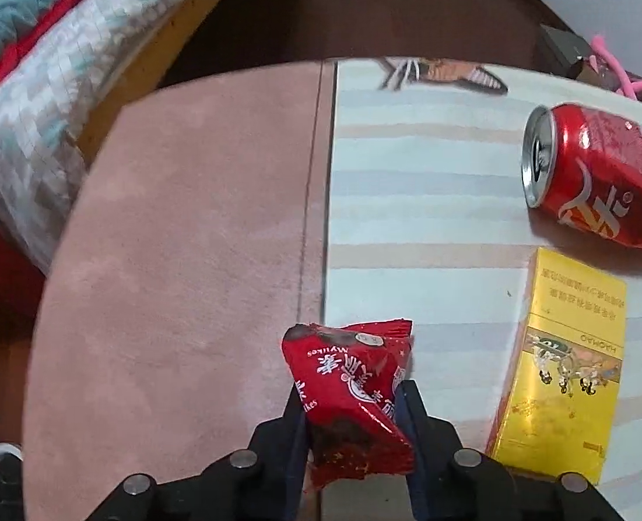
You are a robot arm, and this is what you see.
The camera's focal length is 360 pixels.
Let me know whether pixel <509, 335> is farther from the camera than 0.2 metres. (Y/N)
N

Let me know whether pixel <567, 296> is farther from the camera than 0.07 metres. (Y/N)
Y

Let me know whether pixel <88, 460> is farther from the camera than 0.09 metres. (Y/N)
Y

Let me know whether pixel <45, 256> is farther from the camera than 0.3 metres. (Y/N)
Y

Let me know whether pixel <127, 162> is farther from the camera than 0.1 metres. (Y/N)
Y

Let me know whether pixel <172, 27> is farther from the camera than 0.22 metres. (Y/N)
Y

